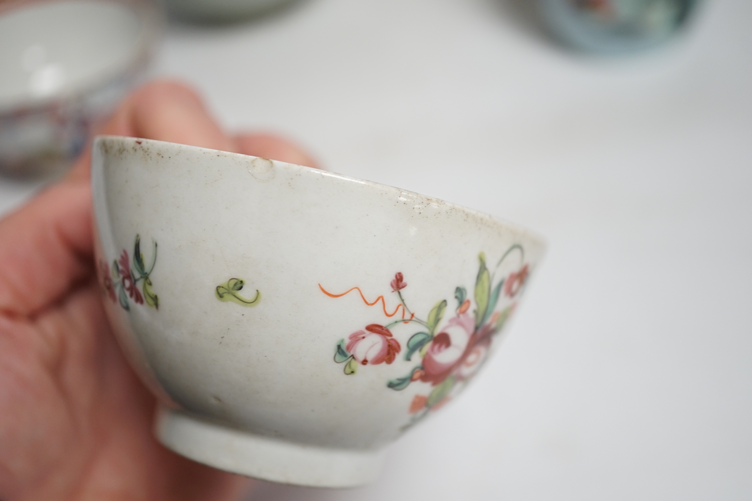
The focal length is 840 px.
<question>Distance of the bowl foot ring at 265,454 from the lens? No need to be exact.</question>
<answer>Around 16 centimetres.</answer>
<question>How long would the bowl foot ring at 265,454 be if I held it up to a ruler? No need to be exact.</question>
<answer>Around 4 centimetres.</answer>
